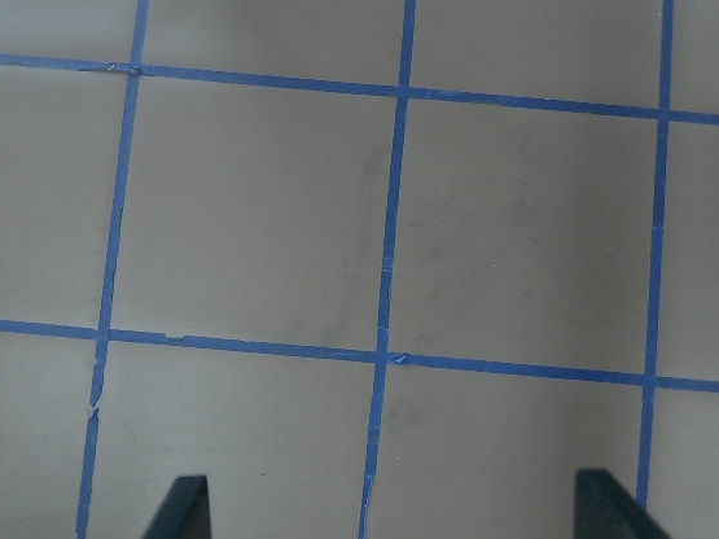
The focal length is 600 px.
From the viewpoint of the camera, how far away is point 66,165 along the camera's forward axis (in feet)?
1.72

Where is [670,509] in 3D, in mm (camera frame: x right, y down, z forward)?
(270, 209, 529)

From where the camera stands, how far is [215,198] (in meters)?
0.53

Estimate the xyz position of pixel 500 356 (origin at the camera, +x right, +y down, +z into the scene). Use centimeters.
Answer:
(12.3, 7.7, 53.0)

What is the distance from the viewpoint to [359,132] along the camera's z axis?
0.54 m

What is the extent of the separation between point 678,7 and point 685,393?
347mm

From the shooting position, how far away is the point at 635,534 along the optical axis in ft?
0.39

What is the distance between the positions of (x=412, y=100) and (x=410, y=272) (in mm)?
154

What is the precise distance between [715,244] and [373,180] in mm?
309

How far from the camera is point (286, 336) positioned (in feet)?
1.72

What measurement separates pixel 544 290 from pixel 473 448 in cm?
15.2

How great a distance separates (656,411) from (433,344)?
0.668 feet

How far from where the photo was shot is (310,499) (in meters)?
0.52

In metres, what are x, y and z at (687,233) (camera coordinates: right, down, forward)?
(0.291, -0.032, 0.541)

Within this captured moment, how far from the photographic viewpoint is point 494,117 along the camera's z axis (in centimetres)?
54.0

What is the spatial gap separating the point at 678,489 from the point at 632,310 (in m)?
0.16

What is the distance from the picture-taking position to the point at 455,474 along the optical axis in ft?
1.72

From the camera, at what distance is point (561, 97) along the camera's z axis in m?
0.54
